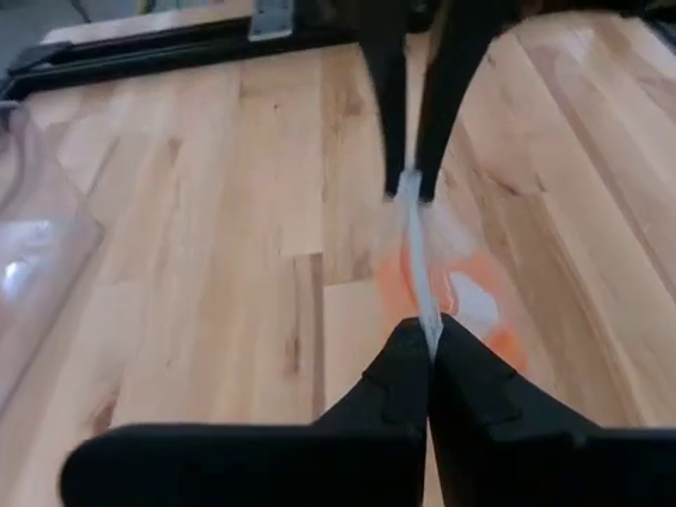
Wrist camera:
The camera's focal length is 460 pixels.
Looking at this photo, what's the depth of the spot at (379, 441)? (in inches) The camera is 1.3 in from the spot at (379, 441).
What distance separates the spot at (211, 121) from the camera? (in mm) Its depth is about 494 mm.
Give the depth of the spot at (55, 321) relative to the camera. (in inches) Maybe 13.9 in.
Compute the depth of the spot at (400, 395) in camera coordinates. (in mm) 65 mm, roughly.
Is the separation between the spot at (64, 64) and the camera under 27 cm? No
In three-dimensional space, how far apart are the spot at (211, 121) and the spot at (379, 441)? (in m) It's about 0.502 m.
